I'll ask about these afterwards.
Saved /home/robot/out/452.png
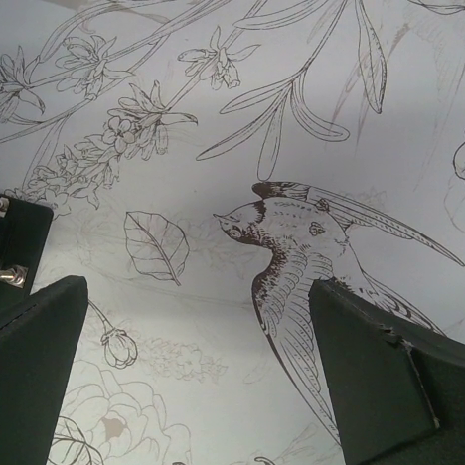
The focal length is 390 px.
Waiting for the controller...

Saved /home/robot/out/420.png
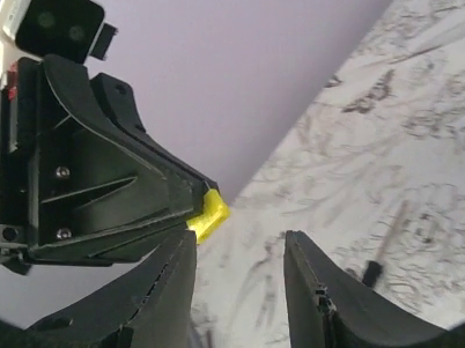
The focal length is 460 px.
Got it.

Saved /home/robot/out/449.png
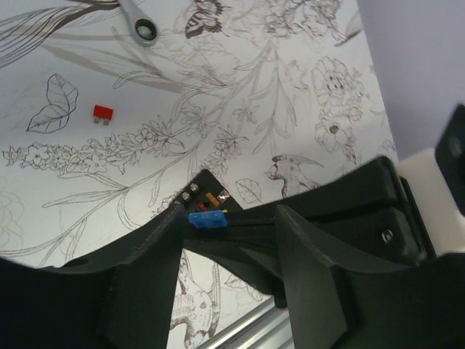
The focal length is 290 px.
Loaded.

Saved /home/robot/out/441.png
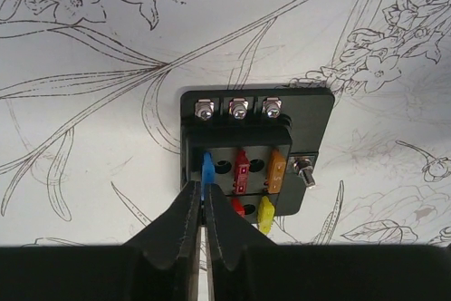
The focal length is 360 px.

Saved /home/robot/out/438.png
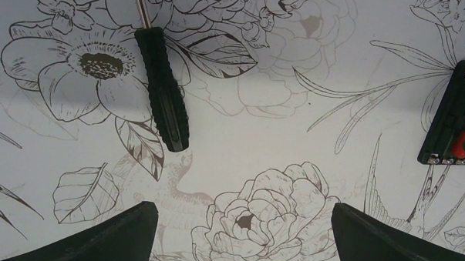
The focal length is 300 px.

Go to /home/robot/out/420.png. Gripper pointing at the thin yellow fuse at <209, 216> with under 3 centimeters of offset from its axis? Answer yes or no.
yes
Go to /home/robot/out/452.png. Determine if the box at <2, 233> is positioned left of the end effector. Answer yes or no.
yes
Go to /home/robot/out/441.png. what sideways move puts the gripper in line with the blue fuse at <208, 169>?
right 0.7 centimeters
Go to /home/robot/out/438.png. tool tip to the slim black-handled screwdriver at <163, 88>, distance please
approximately 8.3 centimeters
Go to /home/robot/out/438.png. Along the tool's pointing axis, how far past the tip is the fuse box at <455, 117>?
approximately 9.9 centimeters
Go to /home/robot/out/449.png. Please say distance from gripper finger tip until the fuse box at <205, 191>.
approximately 20.1 centimeters
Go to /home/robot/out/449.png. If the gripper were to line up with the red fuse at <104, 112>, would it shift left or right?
left
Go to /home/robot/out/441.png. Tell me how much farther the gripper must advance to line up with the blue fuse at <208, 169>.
approximately 0.5 centimeters
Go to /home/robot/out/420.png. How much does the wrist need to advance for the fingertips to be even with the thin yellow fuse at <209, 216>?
approximately 1.8 centimeters
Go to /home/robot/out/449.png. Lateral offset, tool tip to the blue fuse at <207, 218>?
left 0.8 centimeters
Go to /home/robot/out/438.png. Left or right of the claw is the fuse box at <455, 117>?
right
